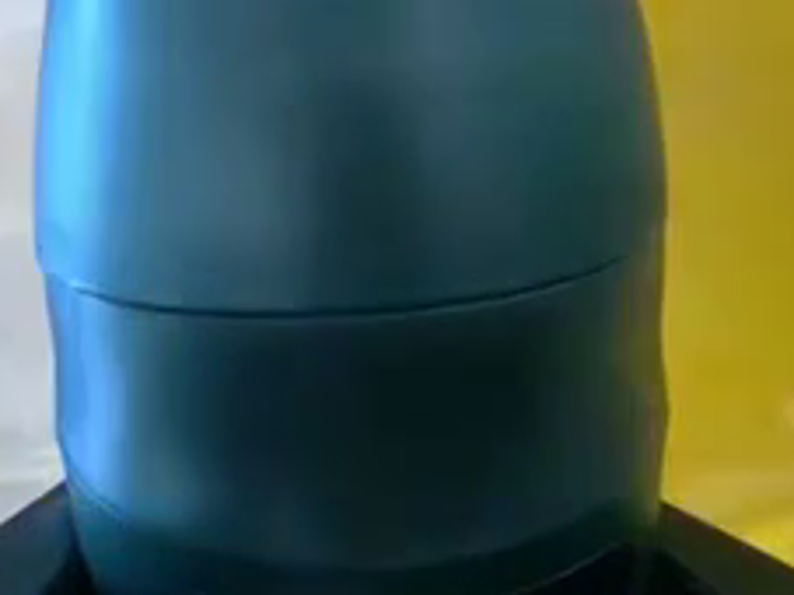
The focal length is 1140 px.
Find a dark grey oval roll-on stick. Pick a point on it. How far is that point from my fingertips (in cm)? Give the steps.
Where the fingertips would meet: at (349, 553), depth: about 11.0 cm
Dark grey oval roll-on stick: at (351, 173), depth: about 6.6 cm
Forward = object depth - fingertip depth = 6.6 - 11.0 = -4.4 cm
Right of the fingertips: about -0.4 cm
Down from the fingertips: about -3.0 cm
Straight-line distance = sqrt(forward^2 + right^2 + down^2) = sqrt((-4.4)^2 + (-0.4)^2 + (-3.0)^2) = 5.3 cm
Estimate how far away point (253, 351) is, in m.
0.07
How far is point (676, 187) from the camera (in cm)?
19.9
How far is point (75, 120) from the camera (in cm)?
7.5
